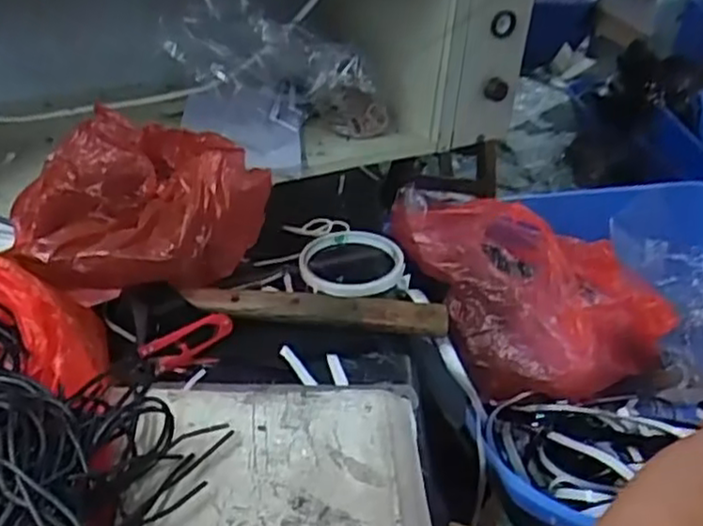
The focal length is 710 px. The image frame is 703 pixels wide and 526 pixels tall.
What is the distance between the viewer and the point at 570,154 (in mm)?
2251

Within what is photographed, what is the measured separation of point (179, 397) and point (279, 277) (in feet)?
0.555

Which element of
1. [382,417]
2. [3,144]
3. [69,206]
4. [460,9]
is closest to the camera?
[382,417]

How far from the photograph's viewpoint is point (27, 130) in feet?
2.517

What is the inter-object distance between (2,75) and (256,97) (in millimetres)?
343

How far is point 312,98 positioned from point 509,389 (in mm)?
357

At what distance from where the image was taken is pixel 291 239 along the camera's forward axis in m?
0.641

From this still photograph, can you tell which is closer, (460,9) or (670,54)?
(460,9)

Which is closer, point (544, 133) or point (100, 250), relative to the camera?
point (100, 250)

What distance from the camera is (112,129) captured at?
60.6cm

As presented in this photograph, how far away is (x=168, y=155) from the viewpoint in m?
0.624

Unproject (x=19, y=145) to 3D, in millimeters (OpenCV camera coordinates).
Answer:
(-346, -123, 745)

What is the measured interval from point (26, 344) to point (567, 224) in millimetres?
704

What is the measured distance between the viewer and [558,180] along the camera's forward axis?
83.80 inches

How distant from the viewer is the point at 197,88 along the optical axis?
2.581 ft

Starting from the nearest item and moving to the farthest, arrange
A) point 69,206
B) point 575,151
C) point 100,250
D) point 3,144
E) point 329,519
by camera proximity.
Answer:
point 329,519 < point 100,250 < point 69,206 < point 3,144 < point 575,151

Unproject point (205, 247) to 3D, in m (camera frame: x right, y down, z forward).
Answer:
(-0.102, -0.011, 0.501)

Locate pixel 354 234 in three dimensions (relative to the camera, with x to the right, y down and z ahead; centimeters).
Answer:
(0.3, -2.5, 62.5)

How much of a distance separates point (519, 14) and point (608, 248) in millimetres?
268

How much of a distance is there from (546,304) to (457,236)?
0.376ft

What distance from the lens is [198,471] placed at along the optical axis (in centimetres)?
38.1

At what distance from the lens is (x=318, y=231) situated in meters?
0.636
